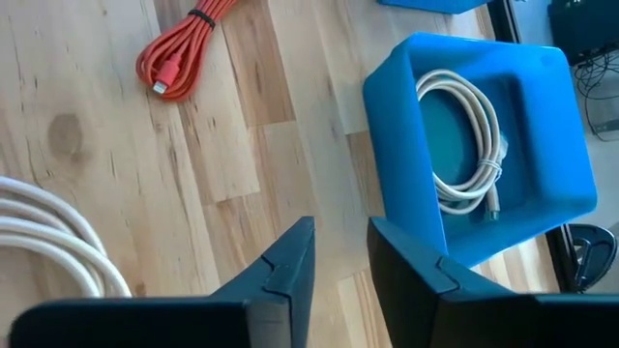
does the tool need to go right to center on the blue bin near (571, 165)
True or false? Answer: True
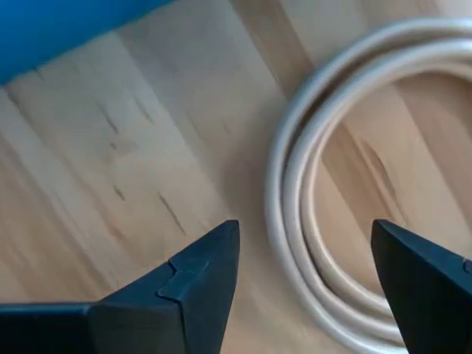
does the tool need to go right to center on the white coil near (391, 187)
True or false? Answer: True
